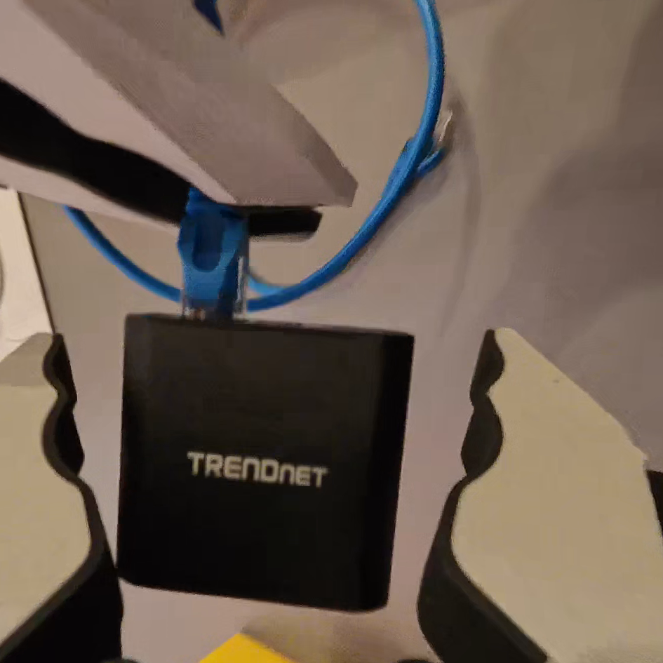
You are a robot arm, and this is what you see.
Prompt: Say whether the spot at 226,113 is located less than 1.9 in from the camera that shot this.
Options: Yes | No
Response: No

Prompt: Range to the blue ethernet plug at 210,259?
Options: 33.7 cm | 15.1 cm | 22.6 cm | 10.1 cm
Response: 10.1 cm

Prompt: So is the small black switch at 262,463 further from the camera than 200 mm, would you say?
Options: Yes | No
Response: No

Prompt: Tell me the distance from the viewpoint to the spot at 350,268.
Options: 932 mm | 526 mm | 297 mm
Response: 297 mm

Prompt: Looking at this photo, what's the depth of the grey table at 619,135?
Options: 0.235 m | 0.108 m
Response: 0.235 m

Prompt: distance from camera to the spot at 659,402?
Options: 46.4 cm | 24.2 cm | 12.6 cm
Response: 24.2 cm

